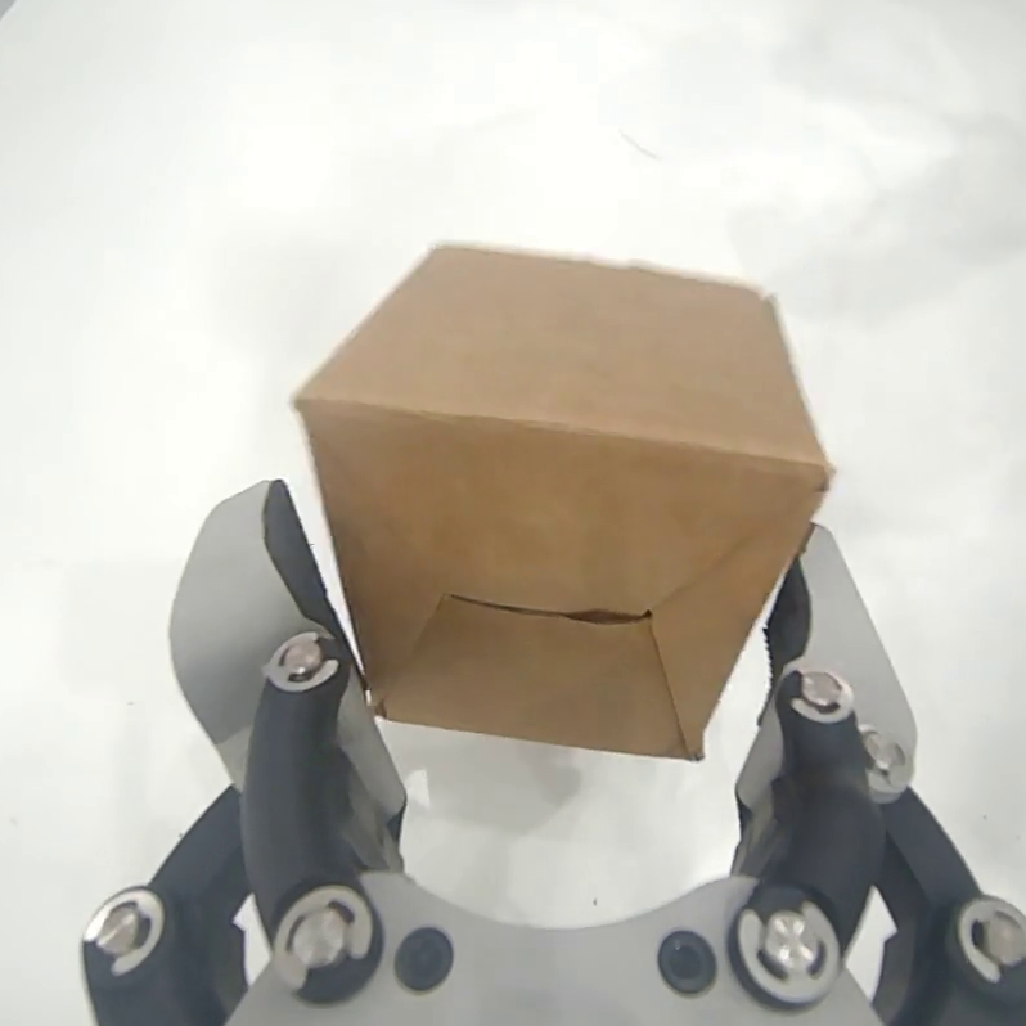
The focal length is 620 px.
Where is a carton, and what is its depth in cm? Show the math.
Location: (561, 481)
Edges: (315, 471), (807, 532)
Apparent size = sqrt((807 - 315)**2 + (532 - 471)**2) = 496 px
Real size ~ 7.1 cm
Distance from the camera = focal length * real size / apparent size = 620 * 7.1 / 496 = 8.9 cm
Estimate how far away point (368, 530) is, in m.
0.094
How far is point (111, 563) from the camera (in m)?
0.184
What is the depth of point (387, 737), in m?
0.176
